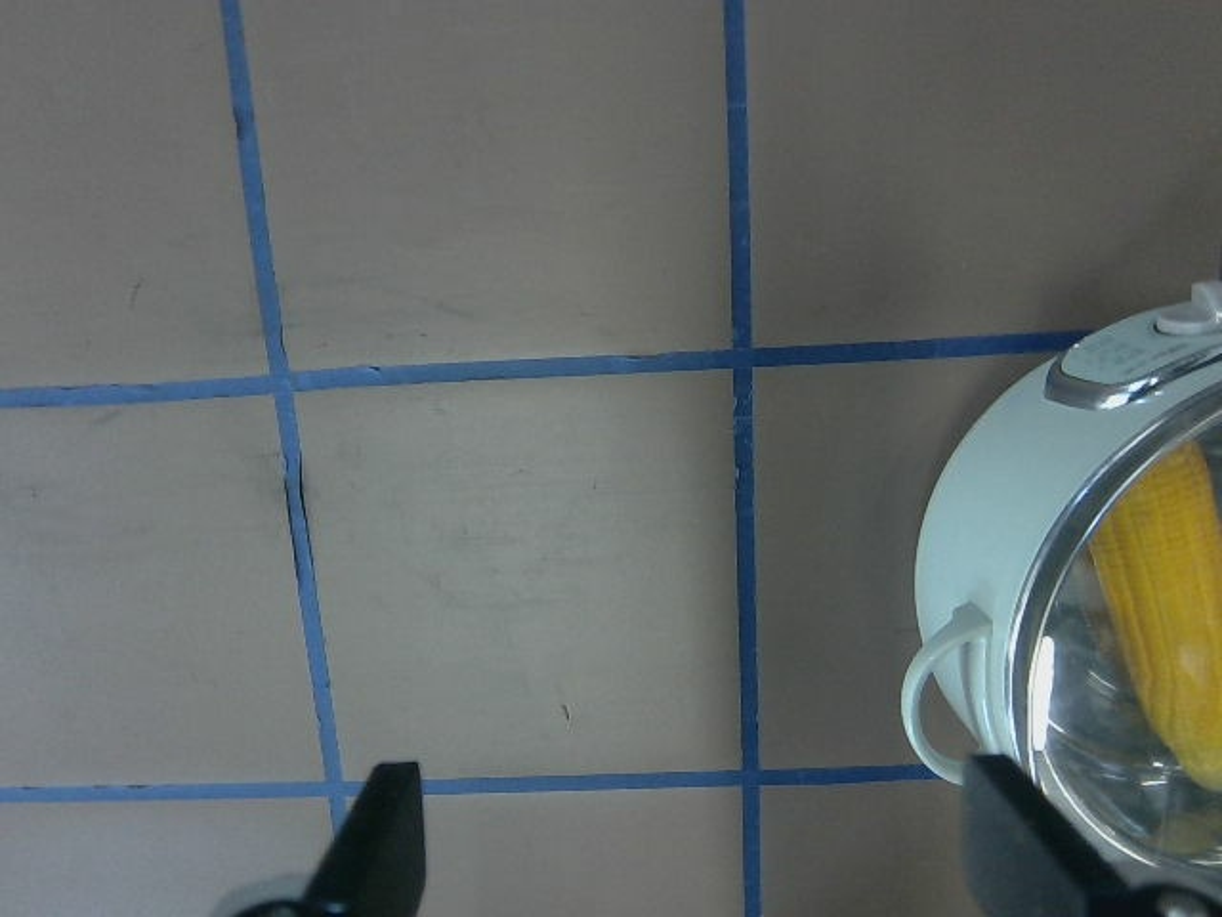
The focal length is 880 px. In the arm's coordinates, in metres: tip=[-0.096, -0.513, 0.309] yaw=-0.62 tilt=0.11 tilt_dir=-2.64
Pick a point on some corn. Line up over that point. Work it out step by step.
Corn: at (1156, 549)
Spot straight below the gripper: (668, 452)
Error right in the picture: about 0.205 m
Error up in the picture: about -0.024 m
Picture right, in the arm's axes = (cos(yaw), sin(yaw)) = (cos(-0.62), sin(-0.62)) = (0.814, -0.581)
Picture up, in the arm's axes = (-sin(yaw), cos(yaw)) = (0.581, 0.814)
Move = error right * picture right + error up * picture up = 0.205 * (0.814, -0.581) + (-0.024) * (0.581, 0.814) = (0.153, -0.139) m
New position = tip + move = (-0.096, -0.513) + (0.153, -0.139) = (0.057, -0.652) m
Distance to move = sqrt(0.153^2 + (-0.139)^2) = 0.207 m
Lined up before the move (within 0.02 m)? 0.207 >= 0.02, so no
